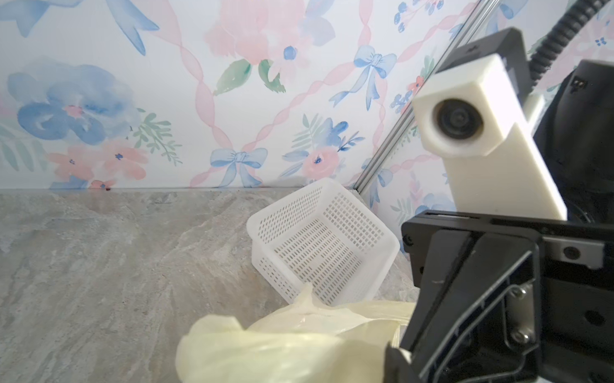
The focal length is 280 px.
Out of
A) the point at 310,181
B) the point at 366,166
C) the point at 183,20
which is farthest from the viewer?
the point at 366,166

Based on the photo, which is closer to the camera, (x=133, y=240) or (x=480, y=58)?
(x=480, y=58)

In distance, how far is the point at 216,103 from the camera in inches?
22.96

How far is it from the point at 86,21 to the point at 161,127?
0.600ft

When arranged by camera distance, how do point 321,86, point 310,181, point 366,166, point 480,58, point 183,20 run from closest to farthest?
point 480,58 < point 183,20 < point 321,86 < point 310,181 < point 366,166

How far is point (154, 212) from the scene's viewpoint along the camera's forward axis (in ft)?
1.873

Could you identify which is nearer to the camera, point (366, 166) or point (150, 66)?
point (150, 66)

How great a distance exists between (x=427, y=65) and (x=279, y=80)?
1.520 feet

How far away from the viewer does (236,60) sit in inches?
21.45

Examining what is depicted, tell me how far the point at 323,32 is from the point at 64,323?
62.3 centimetres

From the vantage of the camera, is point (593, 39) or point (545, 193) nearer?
point (545, 193)

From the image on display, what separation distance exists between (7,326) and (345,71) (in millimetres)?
701

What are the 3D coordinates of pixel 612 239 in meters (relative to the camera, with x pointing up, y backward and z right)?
(-0.017, -0.099, 0.120)

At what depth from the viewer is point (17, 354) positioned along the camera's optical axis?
35.0 centimetres

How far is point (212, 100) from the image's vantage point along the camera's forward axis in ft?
1.886

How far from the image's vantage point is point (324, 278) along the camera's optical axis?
636 millimetres

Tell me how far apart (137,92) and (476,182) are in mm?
544

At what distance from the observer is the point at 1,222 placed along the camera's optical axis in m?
0.445

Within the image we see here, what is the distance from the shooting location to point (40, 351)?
360 mm

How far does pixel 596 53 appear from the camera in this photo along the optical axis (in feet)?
1.834

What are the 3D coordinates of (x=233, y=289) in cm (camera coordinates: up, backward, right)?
(-17.2, -52.7, -13.6)

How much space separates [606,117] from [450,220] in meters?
0.104

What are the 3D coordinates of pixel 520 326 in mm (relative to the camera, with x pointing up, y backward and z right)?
(-56, -113, 94)
